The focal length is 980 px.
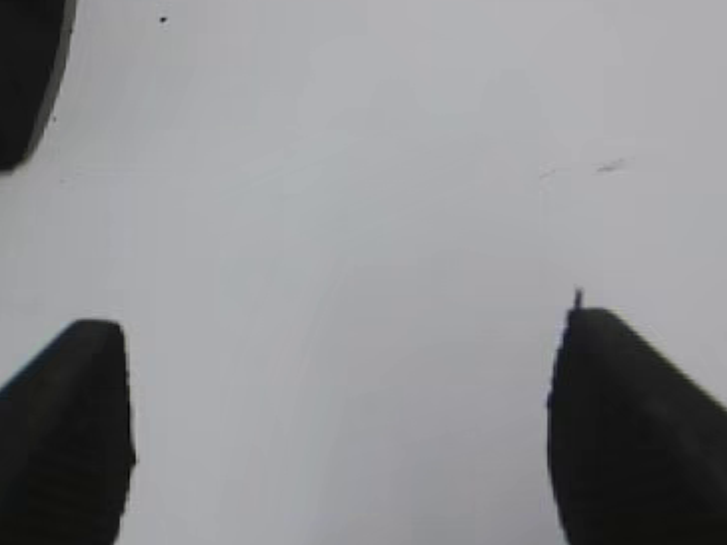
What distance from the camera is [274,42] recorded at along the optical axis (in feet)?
1.451

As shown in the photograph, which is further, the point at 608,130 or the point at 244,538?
the point at 608,130

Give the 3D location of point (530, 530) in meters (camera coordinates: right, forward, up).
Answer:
(0.054, 0.327, -0.083)

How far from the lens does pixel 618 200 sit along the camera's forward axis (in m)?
0.392

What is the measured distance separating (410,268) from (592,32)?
0.489 ft

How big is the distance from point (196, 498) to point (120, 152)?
15.5cm

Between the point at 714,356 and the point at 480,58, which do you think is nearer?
the point at 714,356

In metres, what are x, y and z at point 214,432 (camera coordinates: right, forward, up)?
(-0.052, 0.349, -0.056)

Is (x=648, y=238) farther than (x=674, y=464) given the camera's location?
Yes

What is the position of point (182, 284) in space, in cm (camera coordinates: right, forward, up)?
(-7.0, 37.9, -0.5)

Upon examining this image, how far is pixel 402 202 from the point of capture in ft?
1.295

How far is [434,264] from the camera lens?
379mm

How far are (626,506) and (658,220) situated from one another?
0.303 meters

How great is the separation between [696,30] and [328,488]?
262 mm

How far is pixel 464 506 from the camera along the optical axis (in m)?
0.332

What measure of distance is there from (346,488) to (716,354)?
5.50 inches

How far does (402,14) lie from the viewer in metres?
0.448

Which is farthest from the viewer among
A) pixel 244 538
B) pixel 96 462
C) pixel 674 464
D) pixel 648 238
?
pixel 648 238

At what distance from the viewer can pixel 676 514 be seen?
3.43 inches

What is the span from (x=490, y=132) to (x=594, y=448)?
1.033ft

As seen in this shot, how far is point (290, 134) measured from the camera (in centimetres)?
41.5

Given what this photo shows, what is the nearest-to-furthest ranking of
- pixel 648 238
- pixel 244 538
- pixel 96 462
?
pixel 96 462
pixel 244 538
pixel 648 238

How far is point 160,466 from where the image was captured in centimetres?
34.3
